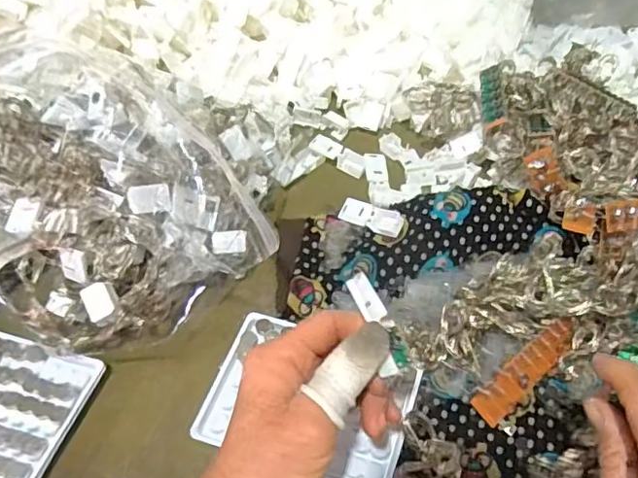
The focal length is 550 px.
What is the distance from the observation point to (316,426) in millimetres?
256

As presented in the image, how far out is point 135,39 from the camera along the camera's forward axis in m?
0.575

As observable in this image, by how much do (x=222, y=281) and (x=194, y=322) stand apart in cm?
4.0

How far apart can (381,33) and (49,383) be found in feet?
1.437

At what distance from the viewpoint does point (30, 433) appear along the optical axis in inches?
14.30

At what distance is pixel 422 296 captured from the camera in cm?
41.0

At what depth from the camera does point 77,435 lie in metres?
0.370

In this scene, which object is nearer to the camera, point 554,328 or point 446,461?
point 446,461

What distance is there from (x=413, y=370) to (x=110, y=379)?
209 millimetres

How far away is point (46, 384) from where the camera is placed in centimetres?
38.3

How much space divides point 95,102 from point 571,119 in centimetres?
37.0

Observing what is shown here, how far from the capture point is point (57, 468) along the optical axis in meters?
0.356

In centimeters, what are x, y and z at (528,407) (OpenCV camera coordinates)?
(14.0, 11.2, 35.5)

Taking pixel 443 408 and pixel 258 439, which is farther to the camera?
pixel 443 408

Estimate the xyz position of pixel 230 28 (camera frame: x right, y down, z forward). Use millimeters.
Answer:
(-86, -209, 568)

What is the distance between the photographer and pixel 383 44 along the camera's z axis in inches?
22.44

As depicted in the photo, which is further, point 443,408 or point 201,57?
point 201,57

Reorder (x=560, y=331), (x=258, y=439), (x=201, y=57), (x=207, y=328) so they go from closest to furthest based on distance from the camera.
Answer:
(x=258, y=439)
(x=560, y=331)
(x=207, y=328)
(x=201, y=57)

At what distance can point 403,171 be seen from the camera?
0.497 m

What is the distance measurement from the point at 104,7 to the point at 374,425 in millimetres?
463

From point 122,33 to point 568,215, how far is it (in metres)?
0.458

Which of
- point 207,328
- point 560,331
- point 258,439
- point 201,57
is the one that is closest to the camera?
point 258,439

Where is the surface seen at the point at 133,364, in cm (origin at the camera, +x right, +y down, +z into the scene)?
(-12.9, 8.9, 40.0)
